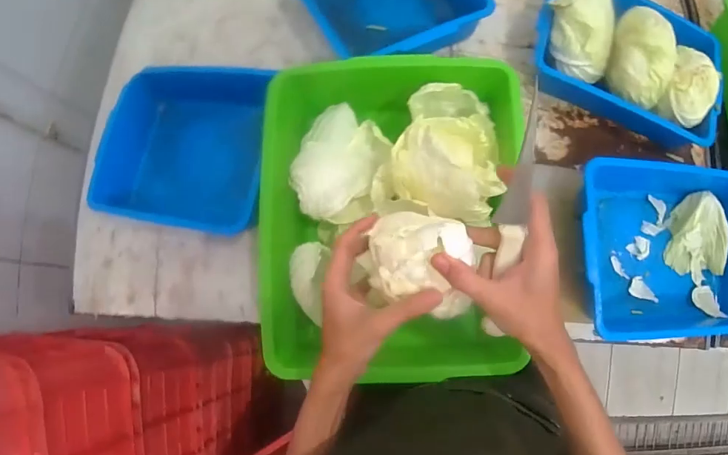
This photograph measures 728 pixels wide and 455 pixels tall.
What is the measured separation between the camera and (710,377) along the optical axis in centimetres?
133.0

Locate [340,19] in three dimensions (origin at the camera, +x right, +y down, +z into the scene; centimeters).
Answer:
(-4.8, -35.7, 72.3)

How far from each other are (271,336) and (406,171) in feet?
0.815

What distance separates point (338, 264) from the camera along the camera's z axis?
1.442 feet

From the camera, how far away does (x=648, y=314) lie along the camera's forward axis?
582 millimetres

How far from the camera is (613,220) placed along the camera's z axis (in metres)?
0.606

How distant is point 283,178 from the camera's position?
57.5 cm

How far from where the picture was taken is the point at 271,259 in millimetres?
539

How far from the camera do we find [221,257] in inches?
26.21

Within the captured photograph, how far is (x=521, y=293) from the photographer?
36.1 centimetres

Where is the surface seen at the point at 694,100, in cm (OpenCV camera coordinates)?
(46.2, -21.7, 52.1)

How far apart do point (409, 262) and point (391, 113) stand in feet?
1.082

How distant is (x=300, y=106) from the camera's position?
57.9cm

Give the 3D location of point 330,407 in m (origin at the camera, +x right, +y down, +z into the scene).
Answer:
(-0.035, 0.167, 0.405)
